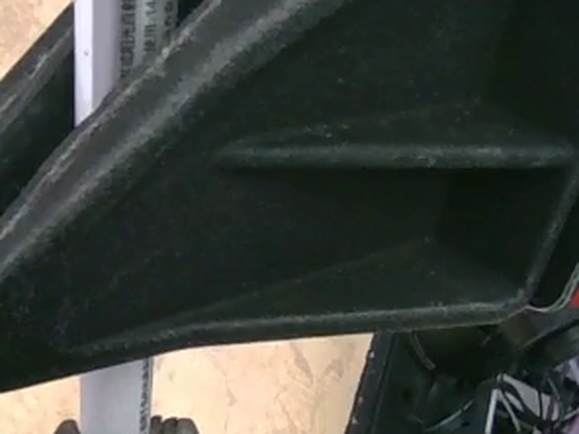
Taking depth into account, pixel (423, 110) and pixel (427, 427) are 16.4 inches apart.
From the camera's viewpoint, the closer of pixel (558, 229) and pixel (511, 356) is pixel (558, 229).
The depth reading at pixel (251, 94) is 3.7 inches.
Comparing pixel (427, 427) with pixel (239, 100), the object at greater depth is pixel (427, 427).
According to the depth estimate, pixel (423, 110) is 4.4 inches from the camera.
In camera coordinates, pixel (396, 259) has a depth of 4.7 inches.
